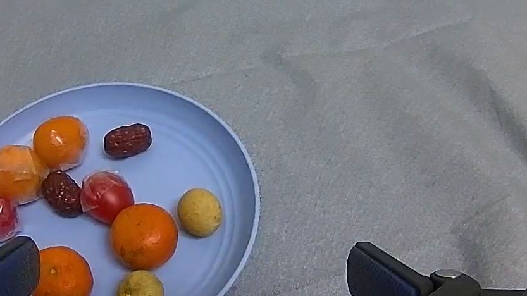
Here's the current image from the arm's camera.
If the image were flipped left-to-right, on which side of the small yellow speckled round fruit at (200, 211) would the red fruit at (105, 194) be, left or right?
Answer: Right.
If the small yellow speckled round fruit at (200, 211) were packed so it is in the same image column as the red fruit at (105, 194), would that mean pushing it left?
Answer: Yes.
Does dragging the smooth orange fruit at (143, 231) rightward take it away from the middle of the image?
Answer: No.
